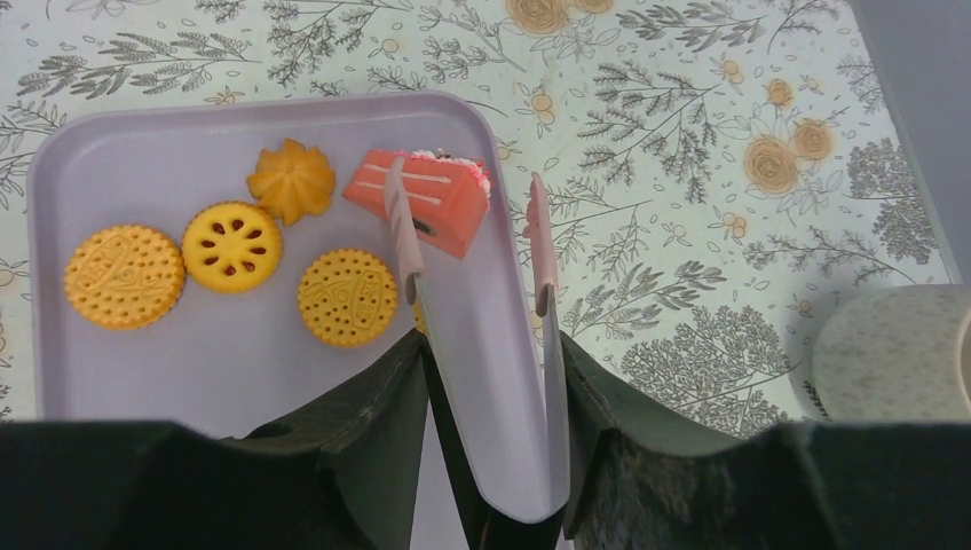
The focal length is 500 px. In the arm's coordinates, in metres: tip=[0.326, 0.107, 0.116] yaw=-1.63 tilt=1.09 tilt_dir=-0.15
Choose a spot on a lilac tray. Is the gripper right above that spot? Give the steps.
Lilac tray: pixel (227, 363)
Going straight down, the gripper lands at: (451, 358)
Offset right in the image ≈ -0.107 m
Offset up in the image ≈ -0.004 m
Image right, in the arm's axes = (cos(yaw), sin(yaw)) = (cos(-1.63), sin(-1.63)) = (-0.059, -0.998)
Image up, in the arm's axes = (-sin(yaw), cos(yaw)) = (0.998, -0.059)
Move = offset right × image right + offset up × image up = -0.107 × (-0.059, -0.998) + (-0.004) × (0.998, -0.059) = (0.002, 0.107) m
Goal = tip + move = (0.326, 0.107) + (0.002, 0.107) = (0.328, 0.214) m
Length of the move = √(0.002² + 0.107²) = 0.107 m
Lined up (within 0.02 m)? 0.107 ≥ 0.02, so no
